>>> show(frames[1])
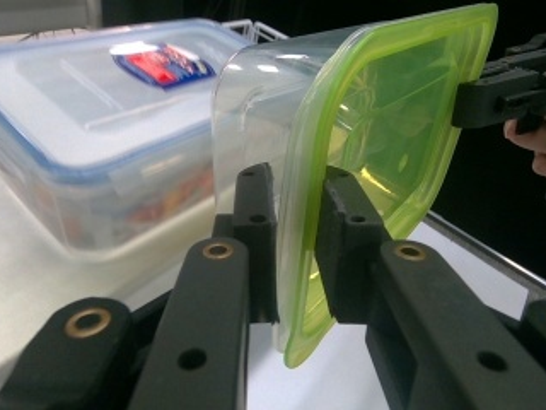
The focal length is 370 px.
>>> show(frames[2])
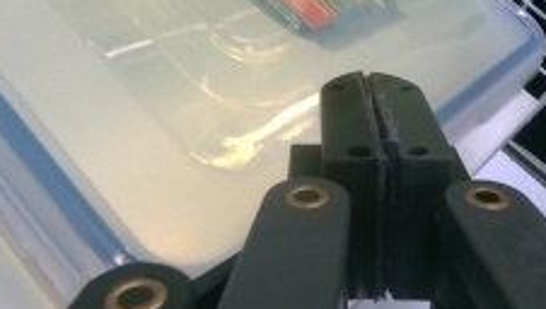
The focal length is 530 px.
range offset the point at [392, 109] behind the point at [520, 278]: 4.1 centimetres
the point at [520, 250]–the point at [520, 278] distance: 0.6 centimetres
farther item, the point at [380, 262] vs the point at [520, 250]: the point at [380, 262]
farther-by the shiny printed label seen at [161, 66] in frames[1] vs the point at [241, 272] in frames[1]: 15.4 centimetres
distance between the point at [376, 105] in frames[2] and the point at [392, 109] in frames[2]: 0.5 centimetres
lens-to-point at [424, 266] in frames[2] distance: 8.6 centimetres
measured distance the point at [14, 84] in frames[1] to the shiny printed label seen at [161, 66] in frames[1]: 7.8 centimetres
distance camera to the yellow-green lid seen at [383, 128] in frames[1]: 18.4 centimetres
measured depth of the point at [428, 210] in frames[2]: 8.4 centimetres
